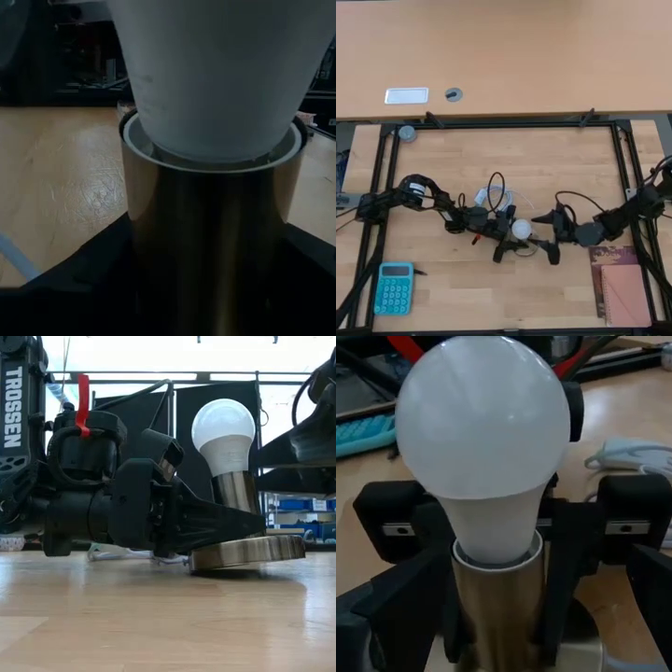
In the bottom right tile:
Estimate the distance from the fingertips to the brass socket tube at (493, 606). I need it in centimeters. 2.9
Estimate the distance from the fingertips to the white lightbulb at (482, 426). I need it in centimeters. 5.1
